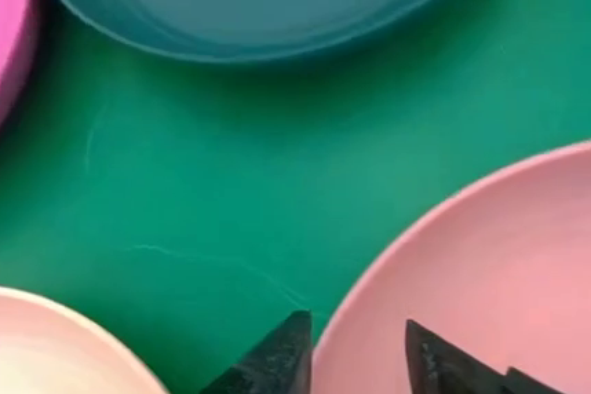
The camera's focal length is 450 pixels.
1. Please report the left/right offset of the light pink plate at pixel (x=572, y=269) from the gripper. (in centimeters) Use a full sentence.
Measured sideways from the fingers, the position of the light pink plate at pixel (x=572, y=269) is 6.9 centimeters to the right.
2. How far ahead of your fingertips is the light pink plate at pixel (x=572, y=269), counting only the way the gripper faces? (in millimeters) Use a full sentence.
Projected onto the approach axis, the distance from the fingertips to the light pink plate at pixel (x=572, y=269) comes to 27 millimeters.
